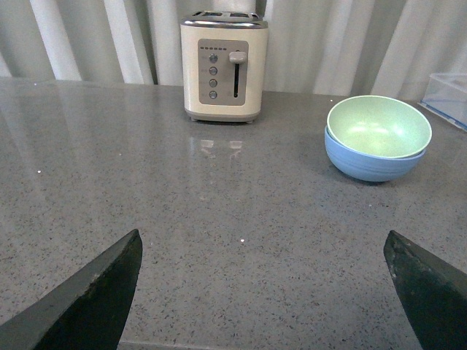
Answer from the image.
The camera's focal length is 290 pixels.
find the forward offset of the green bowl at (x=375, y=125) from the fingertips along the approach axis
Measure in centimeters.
~36.1 centimeters

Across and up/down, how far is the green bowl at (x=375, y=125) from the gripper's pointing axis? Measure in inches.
Right 8.5 inches, down 3.4 inches

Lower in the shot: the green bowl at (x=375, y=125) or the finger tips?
The finger tips

